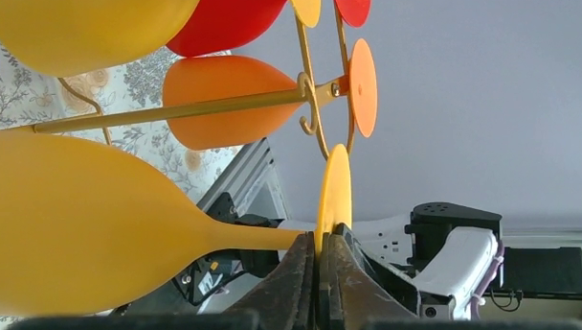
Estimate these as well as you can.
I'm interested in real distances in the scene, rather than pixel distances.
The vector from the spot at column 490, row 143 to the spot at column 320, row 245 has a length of 763 mm.
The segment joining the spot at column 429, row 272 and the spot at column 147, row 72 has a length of 465 mm.
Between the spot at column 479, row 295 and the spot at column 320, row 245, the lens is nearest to the spot at column 320, row 245.
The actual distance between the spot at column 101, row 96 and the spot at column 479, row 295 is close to 498 mm.
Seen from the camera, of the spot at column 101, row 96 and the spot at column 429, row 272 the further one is the spot at column 101, row 96.
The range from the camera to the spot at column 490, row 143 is 780 mm.
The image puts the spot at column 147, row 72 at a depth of 609 mm.
